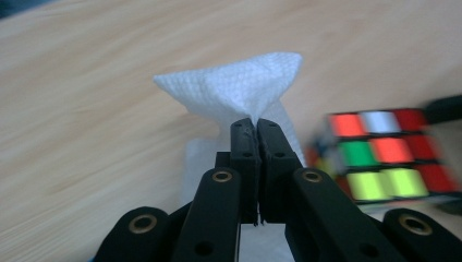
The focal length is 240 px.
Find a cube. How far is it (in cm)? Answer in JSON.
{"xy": [386, 158], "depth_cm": 13.2}
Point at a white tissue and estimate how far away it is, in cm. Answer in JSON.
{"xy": [240, 86], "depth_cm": 10.8}
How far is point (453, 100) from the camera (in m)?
0.179
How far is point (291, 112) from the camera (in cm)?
21.3
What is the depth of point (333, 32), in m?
0.259
